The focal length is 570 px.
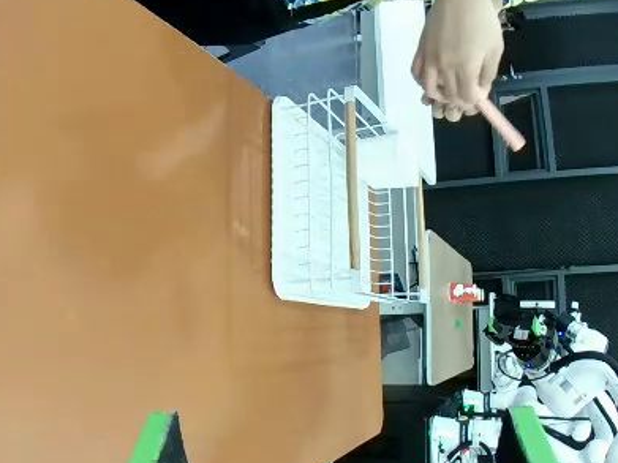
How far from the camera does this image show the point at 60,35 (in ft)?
1.548

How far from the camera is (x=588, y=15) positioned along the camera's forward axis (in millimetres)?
3811

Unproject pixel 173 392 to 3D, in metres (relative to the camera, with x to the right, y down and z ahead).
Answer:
(-0.146, 0.170, 0.582)

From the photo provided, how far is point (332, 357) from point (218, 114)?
19.29 inches

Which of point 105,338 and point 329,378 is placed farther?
point 329,378

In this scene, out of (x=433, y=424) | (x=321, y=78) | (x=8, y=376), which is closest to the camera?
(x=8, y=376)

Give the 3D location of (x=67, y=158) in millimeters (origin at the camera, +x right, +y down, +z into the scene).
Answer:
(-214, -66, 476)

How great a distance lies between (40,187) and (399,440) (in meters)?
2.009

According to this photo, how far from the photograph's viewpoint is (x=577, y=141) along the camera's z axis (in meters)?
3.748

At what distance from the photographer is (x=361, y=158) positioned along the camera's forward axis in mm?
1053

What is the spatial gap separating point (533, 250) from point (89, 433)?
12.295 ft

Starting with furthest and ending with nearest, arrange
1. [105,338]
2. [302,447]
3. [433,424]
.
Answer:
[433,424] > [302,447] > [105,338]

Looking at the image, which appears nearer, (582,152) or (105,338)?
(105,338)

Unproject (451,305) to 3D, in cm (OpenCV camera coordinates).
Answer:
(62.3, 32.3, 244.6)

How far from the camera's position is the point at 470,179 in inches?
158.76

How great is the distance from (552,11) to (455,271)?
2.571 metres

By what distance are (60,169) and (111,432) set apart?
24.1 cm

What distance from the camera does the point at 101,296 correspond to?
50.3 cm

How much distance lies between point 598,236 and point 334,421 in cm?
326.6

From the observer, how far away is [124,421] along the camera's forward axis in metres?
0.505

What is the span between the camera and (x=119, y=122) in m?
0.544

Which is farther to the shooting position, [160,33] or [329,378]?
[329,378]

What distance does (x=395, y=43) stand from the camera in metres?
1.559
